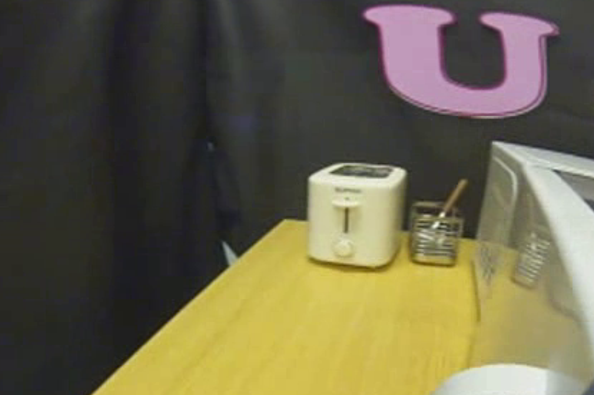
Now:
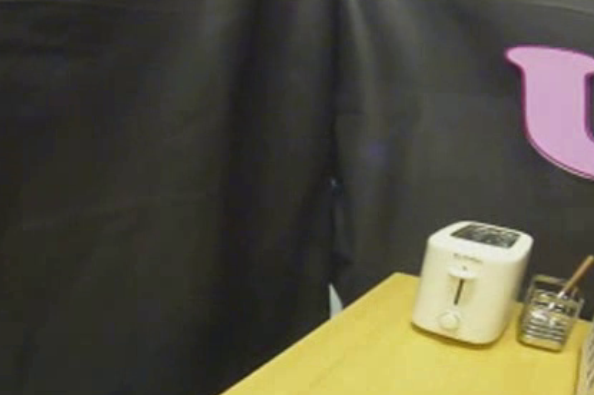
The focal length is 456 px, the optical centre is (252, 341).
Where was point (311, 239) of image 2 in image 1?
[197, 199]
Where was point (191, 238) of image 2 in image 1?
[86, 210]
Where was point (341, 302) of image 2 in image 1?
[235, 253]
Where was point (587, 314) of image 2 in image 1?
[470, 231]
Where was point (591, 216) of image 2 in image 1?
[457, 146]
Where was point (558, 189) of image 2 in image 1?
[423, 126]
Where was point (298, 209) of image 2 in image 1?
[180, 174]
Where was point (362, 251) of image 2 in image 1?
[248, 203]
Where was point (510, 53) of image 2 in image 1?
[367, 13]
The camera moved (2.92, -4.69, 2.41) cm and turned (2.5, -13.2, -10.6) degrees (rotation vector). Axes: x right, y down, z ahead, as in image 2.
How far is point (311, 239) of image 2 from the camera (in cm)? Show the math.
Same point in image 1: (197, 199)
Lens distortion: too large to triangulate
Estimated depth: about 78.3 cm
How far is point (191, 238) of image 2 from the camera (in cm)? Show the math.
Same point in image 1: (86, 210)
Lens distortion: too large to triangulate
Estimated depth: about 58.4 cm
